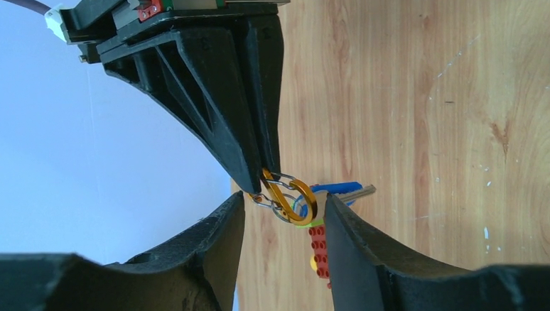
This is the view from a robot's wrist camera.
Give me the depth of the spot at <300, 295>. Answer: 45.1 cm
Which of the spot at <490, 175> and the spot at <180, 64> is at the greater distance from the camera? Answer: The spot at <490, 175>
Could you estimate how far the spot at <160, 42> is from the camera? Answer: 13.0 cm
